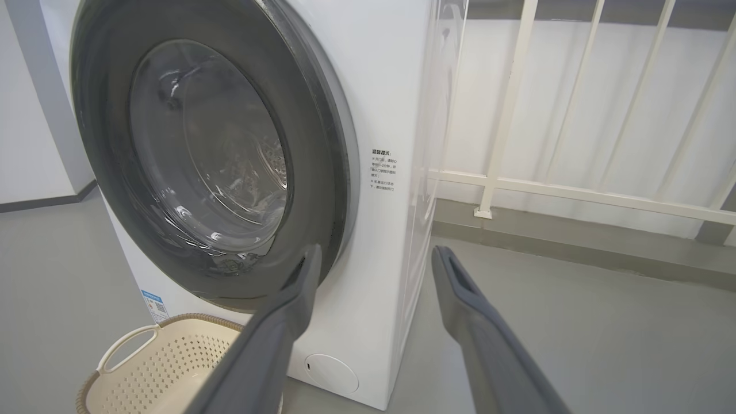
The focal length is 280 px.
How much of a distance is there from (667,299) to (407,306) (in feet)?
2.846

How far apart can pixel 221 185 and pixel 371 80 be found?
1.021ft

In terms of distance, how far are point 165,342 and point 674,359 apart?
1.084m

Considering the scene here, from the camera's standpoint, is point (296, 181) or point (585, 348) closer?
point (296, 181)

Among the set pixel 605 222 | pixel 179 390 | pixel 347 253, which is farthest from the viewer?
pixel 605 222

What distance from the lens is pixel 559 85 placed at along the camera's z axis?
89.9 centimetres

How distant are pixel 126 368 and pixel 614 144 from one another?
136.5 cm

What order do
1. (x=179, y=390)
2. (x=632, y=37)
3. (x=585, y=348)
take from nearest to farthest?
(x=179, y=390)
(x=585, y=348)
(x=632, y=37)

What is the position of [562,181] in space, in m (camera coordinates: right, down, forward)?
(0.697, -0.090, 0.998)

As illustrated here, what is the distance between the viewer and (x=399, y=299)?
391 mm

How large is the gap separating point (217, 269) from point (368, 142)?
0.310 metres

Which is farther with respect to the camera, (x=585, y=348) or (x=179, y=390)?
(x=585, y=348)

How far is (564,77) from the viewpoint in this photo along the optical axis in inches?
34.99

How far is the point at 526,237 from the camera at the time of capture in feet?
3.140

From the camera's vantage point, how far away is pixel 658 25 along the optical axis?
738mm

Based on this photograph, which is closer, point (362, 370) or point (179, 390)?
point (362, 370)

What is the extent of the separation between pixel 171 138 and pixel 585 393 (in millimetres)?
885

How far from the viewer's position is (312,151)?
29.4cm

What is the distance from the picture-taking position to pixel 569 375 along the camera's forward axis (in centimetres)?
57.5

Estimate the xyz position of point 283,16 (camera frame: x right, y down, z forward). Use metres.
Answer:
(-0.077, -0.175, 0.255)

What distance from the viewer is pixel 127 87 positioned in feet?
1.242

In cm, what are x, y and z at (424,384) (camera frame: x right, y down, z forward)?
(11.2, 35.2, 55.0)

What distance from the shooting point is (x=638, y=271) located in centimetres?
88.5
